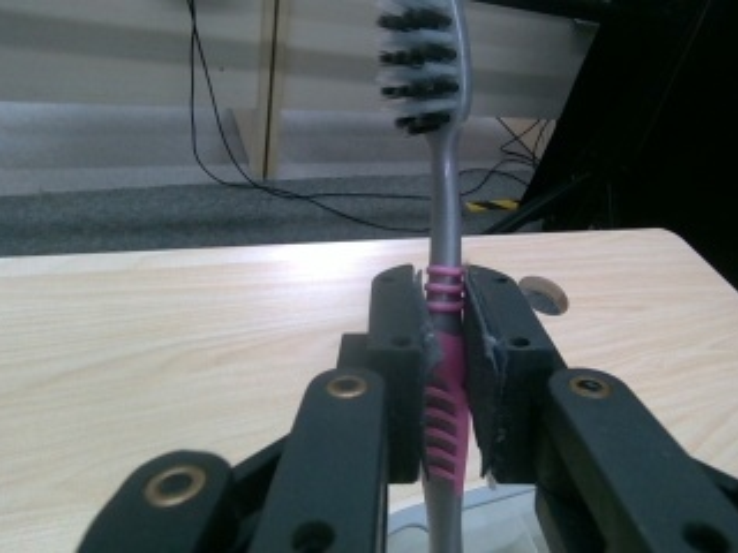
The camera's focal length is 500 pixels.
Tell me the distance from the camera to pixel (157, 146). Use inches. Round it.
59
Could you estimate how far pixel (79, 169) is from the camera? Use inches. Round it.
56
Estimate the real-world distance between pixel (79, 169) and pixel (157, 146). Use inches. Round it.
8
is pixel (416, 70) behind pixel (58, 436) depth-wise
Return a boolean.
false
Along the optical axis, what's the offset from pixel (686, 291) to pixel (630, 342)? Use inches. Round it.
-3
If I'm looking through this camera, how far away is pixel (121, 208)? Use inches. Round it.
53
